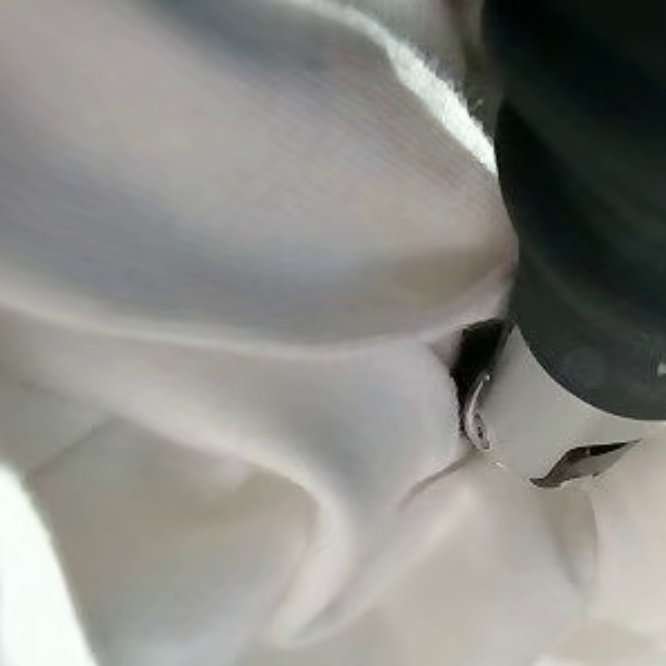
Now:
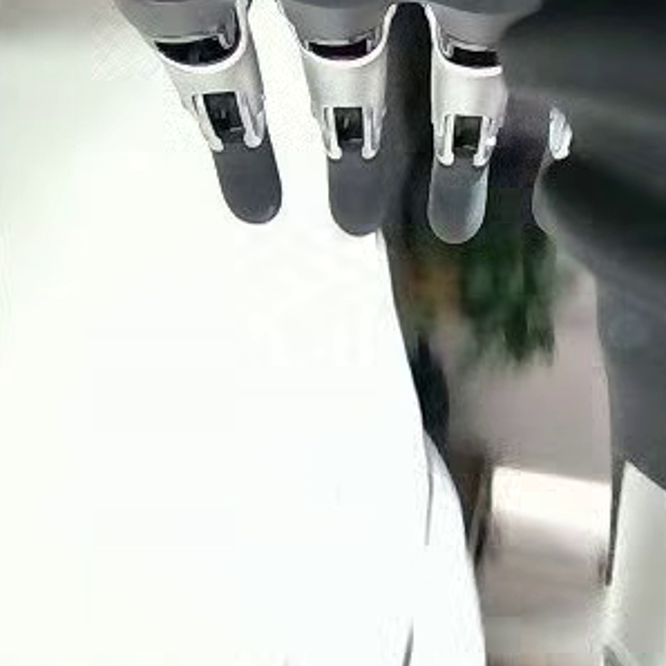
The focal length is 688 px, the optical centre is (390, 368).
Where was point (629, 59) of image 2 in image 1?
on the gripper
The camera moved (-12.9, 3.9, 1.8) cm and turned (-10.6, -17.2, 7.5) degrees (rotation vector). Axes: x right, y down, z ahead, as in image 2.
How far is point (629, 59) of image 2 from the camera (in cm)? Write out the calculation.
In image 1: it moves with the camera, so can't triangulate
Depth by eye ≈ 5.7 cm
